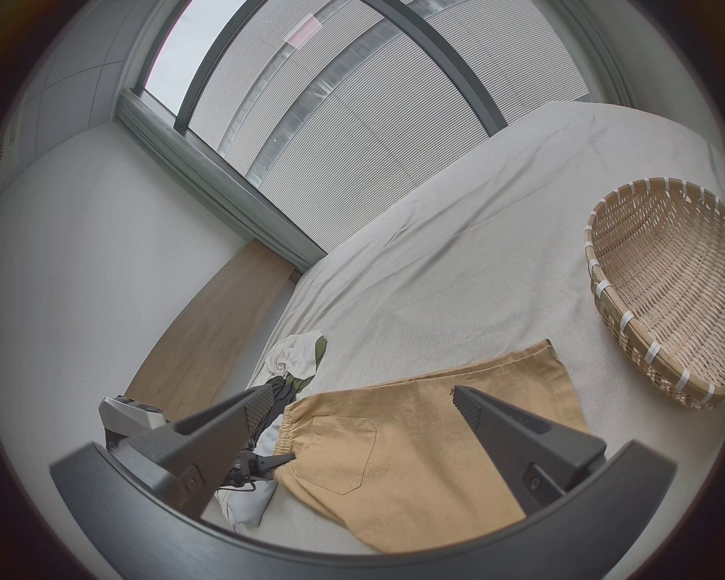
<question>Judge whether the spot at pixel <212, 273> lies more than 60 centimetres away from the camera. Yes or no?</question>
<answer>yes</answer>
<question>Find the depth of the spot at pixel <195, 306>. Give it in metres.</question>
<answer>roughly 0.85 metres</answer>
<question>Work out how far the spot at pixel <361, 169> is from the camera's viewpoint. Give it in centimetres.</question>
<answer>roughly 106 centimetres</answer>
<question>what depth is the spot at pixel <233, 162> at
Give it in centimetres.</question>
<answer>roughly 110 centimetres</answer>
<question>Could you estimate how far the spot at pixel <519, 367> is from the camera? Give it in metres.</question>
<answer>roughly 0.17 metres</answer>
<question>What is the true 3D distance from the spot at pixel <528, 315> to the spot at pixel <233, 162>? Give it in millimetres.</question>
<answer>roughly 1734 millimetres</answer>
